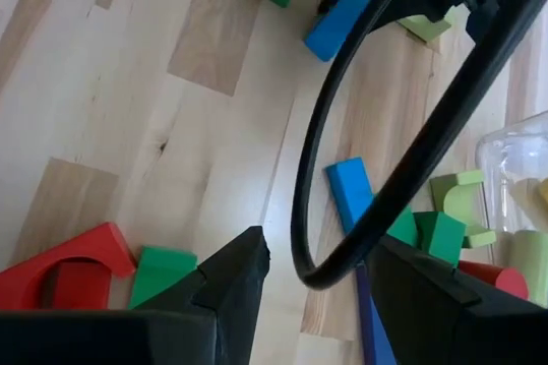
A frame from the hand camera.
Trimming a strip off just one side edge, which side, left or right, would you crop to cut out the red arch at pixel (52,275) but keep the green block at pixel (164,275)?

left

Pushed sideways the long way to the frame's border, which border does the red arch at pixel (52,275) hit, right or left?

right

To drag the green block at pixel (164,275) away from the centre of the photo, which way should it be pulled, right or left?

left

